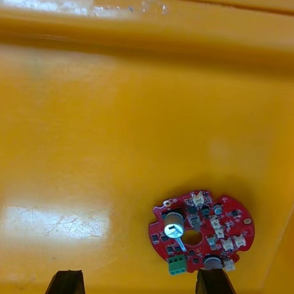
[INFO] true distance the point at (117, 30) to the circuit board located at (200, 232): 17.6cm
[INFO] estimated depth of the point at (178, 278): 24.9cm
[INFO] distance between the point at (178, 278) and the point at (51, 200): 14.9cm
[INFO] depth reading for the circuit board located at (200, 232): 22.0cm
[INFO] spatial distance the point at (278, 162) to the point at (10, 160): 21.8cm
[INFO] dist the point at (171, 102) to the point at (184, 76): 2.0cm
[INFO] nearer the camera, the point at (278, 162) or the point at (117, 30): The point at (117, 30)
